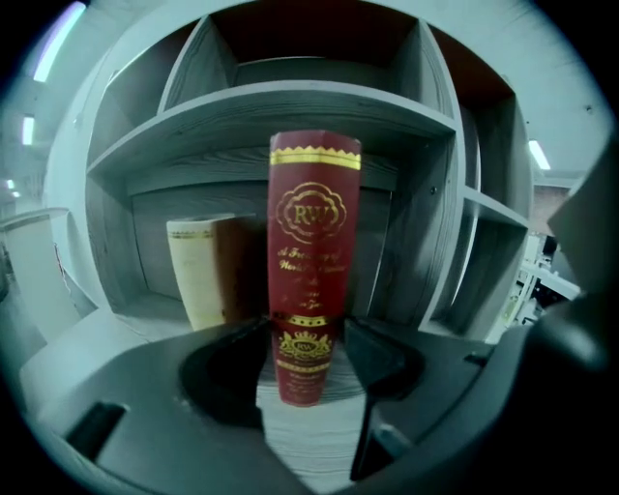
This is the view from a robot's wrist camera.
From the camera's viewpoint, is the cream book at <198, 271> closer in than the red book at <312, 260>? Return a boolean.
False
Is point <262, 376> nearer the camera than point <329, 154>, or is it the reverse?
Point <329, 154>
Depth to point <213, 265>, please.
108 millimeters
